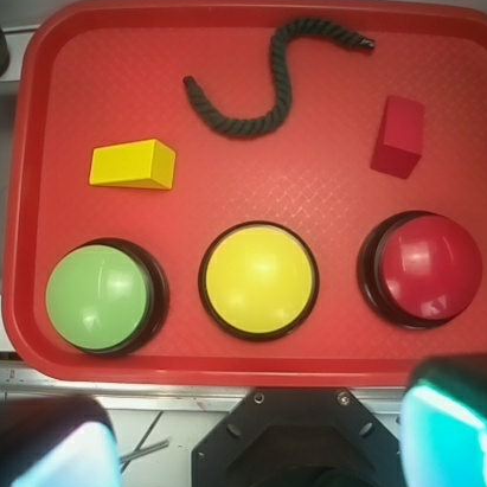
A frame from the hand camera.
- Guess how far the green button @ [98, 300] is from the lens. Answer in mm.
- About 256 millimetres
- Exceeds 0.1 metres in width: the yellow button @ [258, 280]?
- No
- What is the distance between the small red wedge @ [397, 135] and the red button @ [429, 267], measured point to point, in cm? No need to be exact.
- About 10 centimetres
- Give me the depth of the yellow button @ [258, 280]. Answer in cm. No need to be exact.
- About 26 centimetres
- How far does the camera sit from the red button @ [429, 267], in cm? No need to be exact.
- About 27 centimetres
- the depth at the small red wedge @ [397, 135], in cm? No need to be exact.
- About 29 centimetres
